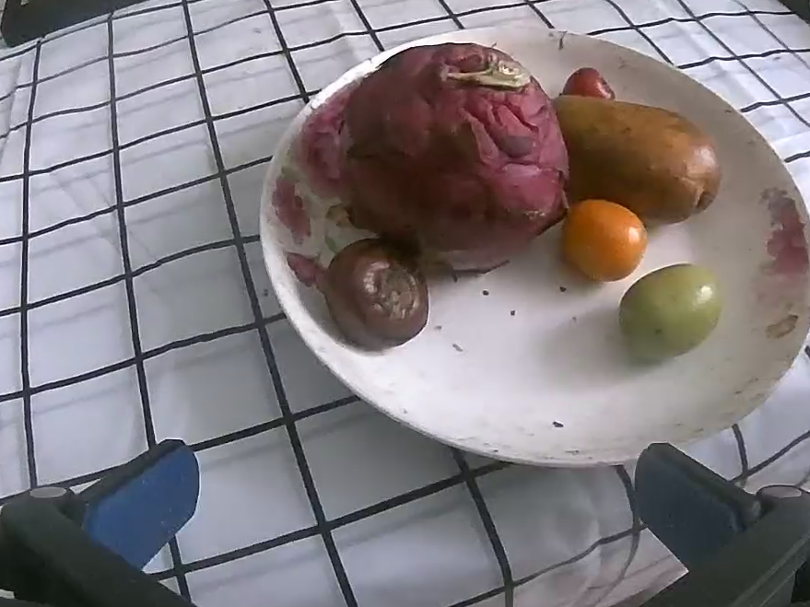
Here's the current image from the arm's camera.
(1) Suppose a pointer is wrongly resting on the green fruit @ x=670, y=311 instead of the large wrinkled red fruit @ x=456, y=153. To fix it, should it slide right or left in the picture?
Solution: left
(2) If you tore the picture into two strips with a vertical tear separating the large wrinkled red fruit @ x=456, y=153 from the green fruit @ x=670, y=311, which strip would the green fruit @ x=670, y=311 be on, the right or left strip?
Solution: right
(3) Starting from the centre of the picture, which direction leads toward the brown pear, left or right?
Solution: right
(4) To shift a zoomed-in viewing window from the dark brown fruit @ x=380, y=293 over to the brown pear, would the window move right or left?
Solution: right
